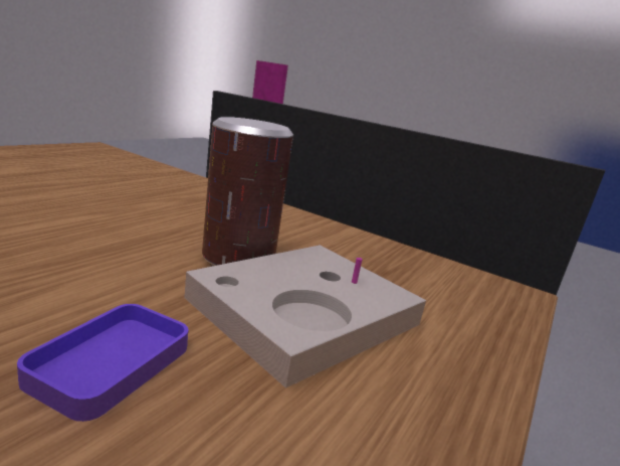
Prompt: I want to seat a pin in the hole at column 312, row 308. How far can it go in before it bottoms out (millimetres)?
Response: approx. 11 mm

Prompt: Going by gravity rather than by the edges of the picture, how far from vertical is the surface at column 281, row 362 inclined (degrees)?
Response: approx. 0°

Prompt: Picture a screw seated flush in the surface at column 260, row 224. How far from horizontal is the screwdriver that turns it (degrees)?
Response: approx. 0°

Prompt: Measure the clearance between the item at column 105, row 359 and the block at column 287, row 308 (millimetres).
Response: approx. 27 mm

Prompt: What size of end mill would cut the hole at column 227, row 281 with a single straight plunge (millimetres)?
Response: approx. 16 mm

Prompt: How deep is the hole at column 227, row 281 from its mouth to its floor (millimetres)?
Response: approx. 6 mm

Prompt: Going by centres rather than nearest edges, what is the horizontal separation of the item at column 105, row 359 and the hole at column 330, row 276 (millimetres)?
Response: approx. 167 mm

